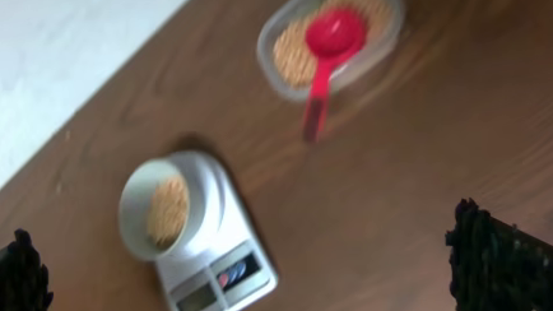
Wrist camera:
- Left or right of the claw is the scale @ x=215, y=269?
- Left
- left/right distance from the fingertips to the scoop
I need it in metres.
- Right by 0.11 metres
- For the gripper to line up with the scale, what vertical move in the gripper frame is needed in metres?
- Down by 0.32 metres
